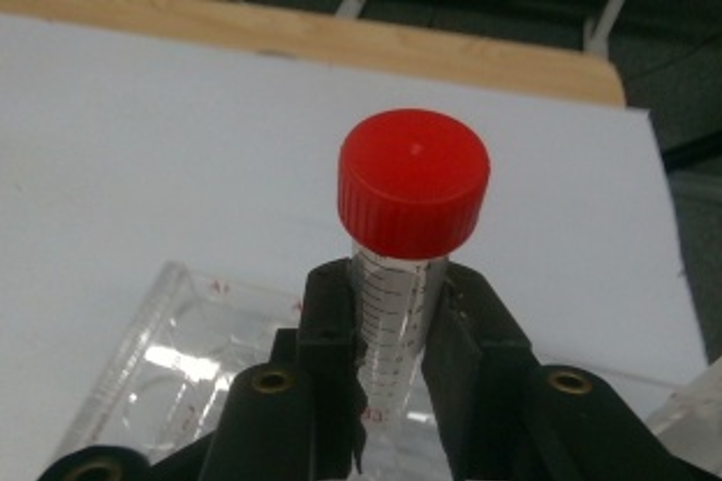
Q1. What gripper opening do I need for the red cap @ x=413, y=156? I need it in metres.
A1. Probably around 0.018 m.

